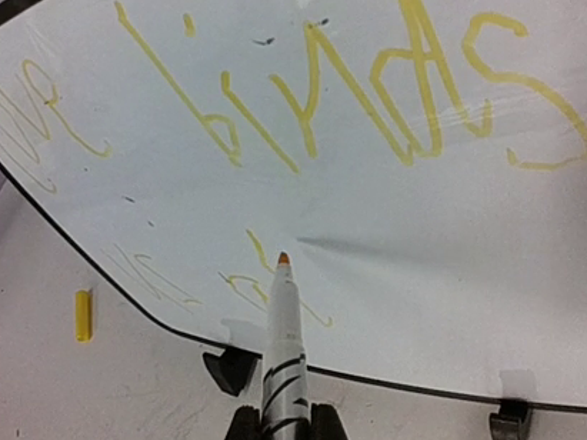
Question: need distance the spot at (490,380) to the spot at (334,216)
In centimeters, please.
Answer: 10.7 cm

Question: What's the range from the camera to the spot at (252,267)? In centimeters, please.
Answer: 17.7 cm

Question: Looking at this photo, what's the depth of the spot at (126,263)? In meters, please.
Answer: 0.234 m

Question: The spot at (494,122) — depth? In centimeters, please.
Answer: 8.7 cm

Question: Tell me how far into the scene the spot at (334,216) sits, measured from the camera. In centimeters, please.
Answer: 13.2 cm

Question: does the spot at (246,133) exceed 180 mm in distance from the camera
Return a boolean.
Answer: false

